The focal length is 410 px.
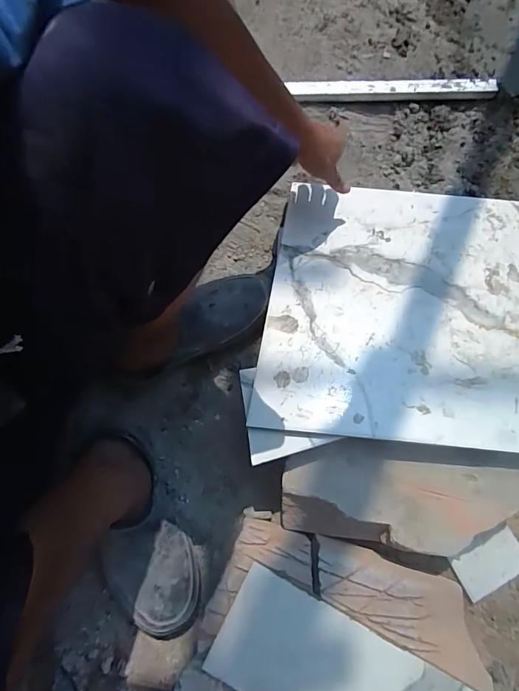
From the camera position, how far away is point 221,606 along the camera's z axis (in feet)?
1.64

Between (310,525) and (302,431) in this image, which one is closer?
(302,431)

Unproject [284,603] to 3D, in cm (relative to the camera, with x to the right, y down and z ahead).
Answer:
(3.6, 29.3, 48.2)

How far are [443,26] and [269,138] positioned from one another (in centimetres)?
71.0

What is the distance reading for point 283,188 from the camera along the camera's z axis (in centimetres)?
66.4

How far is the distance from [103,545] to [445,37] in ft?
3.11

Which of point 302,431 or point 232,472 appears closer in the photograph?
point 302,431

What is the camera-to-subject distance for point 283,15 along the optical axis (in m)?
0.71

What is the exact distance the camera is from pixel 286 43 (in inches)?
27.45

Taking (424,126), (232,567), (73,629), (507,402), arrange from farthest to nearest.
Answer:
(424,126) → (73,629) → (232,567) → (507,402)

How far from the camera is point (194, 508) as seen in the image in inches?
24.26

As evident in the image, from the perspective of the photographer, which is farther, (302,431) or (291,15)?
(291,15)

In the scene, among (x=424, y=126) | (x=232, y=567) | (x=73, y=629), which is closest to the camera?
(x=232, y=567)

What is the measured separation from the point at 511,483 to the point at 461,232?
0.36 meters

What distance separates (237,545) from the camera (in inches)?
20.51

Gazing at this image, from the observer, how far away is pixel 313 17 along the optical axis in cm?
70.0

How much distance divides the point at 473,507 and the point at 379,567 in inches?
5.15

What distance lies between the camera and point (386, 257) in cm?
56.8

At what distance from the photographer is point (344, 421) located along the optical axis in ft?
1.55

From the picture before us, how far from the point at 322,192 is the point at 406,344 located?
0.29m

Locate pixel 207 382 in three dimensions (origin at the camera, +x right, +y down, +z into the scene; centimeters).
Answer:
(-6.7, 5.3, 63.4)

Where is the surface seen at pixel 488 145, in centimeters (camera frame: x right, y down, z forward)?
(39.2, -34.0, 63.4)

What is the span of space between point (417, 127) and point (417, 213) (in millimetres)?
174
